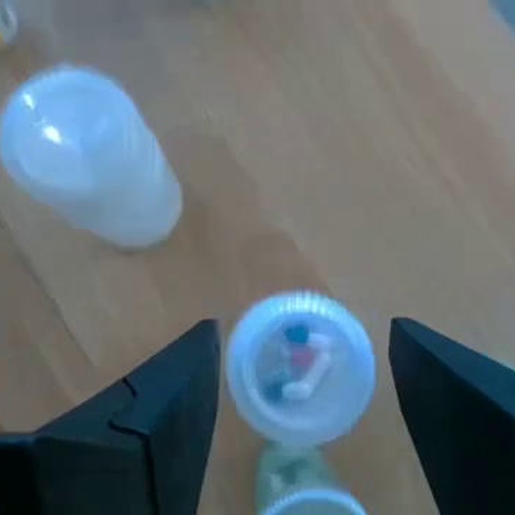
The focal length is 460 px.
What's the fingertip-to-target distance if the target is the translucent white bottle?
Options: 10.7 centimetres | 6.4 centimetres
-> 6.4 centimetres
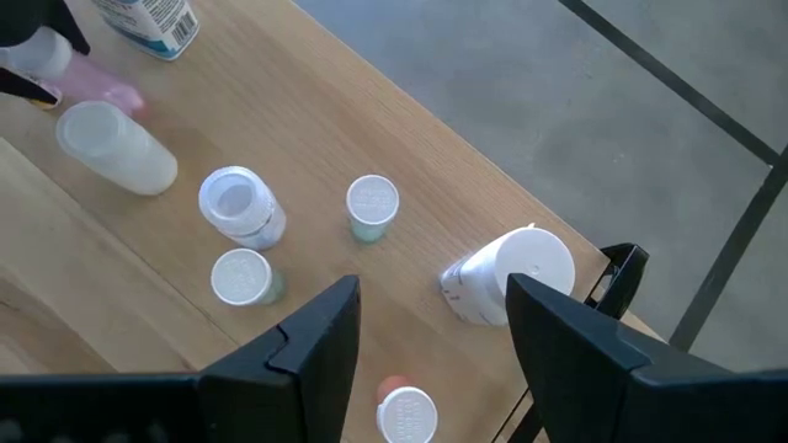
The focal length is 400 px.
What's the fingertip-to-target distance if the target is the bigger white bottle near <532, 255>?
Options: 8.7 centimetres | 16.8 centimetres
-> 8.7 centimetres
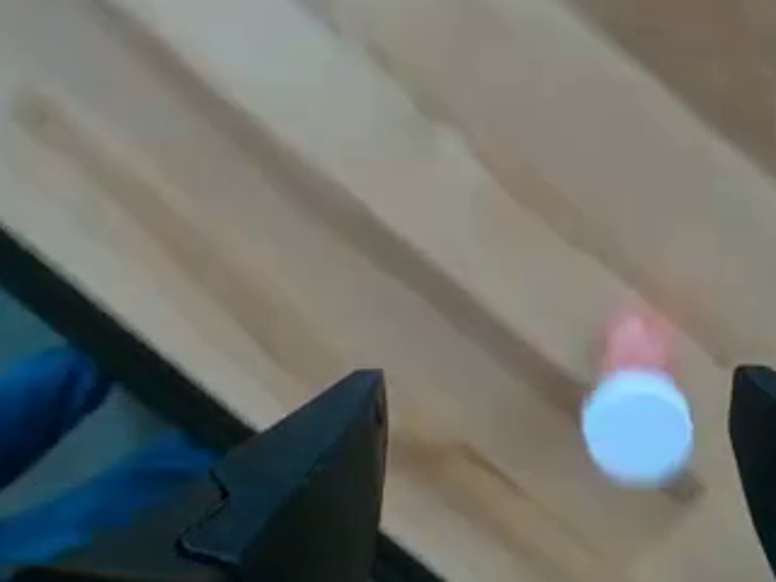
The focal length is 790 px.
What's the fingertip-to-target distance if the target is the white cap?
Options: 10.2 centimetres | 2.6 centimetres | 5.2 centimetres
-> 10.2 centimetres
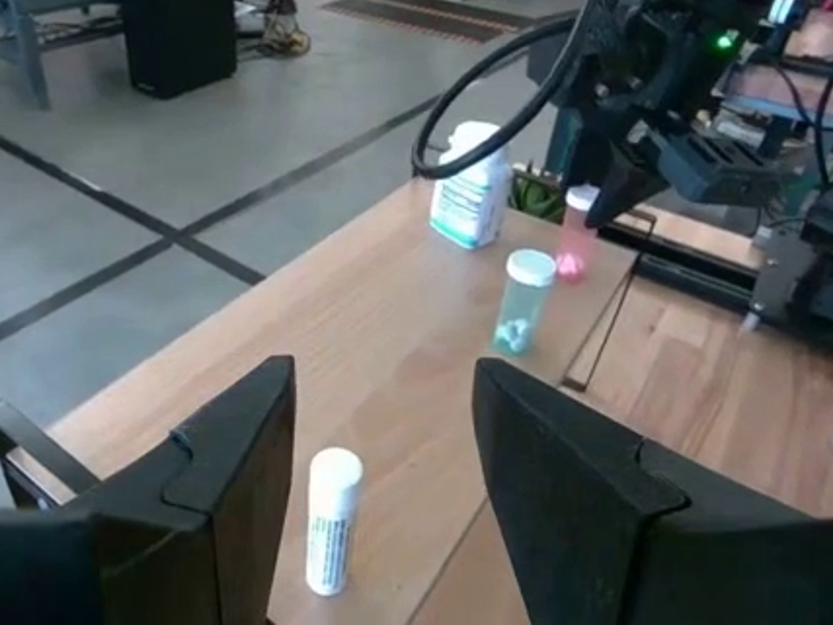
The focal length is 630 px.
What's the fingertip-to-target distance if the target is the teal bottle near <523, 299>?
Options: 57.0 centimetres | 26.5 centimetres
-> 26.5 centimetres
